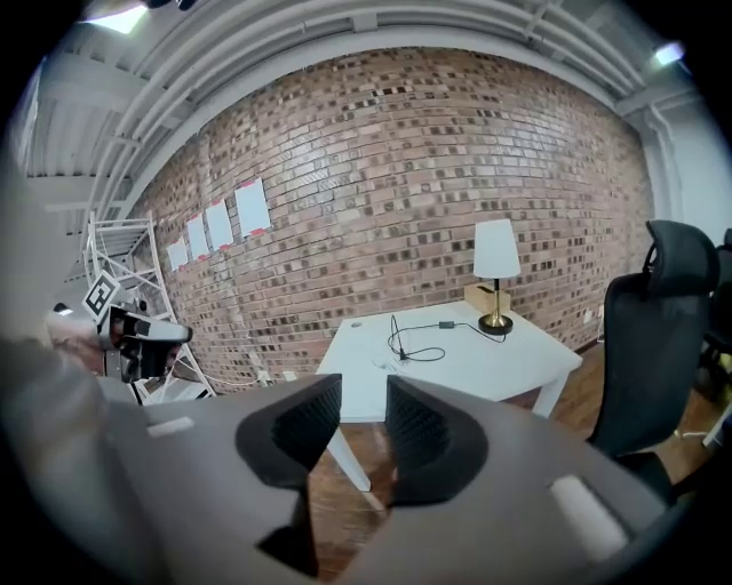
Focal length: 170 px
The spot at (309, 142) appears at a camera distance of twenty-eight inches.
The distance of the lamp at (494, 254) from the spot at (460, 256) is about fourteen inches.
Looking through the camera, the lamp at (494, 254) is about eighteen inches away.
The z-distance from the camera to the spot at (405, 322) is thirty inches.
